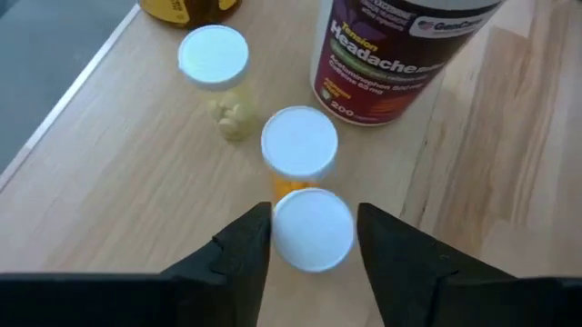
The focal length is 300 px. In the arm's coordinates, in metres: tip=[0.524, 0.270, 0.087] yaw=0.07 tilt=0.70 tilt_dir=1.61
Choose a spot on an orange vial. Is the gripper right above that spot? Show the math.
Orange vial: pixel (300, 134)
Spot straight below the gripper: (320, 217)
Error right in the image ≈ -0.007 m
Error up in the image ≈ 0.024 m
Image right, in the arm's axes = (cos(yaw), sin(yaw)) = (cos(0.07), sin(0.07)) = (0.998, 0.070)
Image up, in the arm's axes = (-sin(yaw), cos(yaw)) = (-0.070, 0.998)
Move = error right × image right + error up × image up = -0.007 × (0.998, 0.070) + 0.024 × (-0.070, 0.998) = (-0.009, 0.023) m
Goal = tip + move = (0.524, 0.270) + (-0.009, 0.023) = (0.515, 0.293) m
Distance to move = √((-0.009)² + 0.023²) = 0.025 m
Lined up (within 0.02 m)? 0.025 ≥ 0.02, so no
